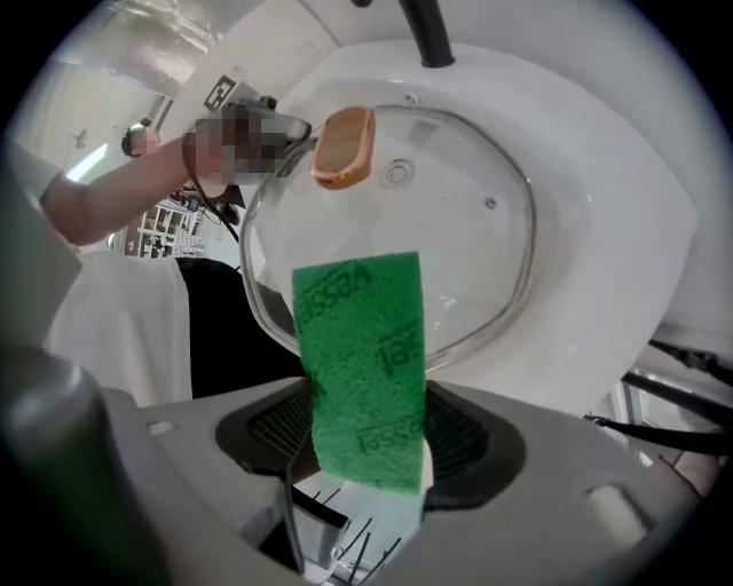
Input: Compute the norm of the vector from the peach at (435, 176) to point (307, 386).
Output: No peach in view, so I can't say.
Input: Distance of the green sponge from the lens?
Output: That's 7.7 cm.
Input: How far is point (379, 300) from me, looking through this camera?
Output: Point (379, 300) sits about 7.7 cm away.
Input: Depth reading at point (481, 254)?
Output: 19.9 cm from the camera.
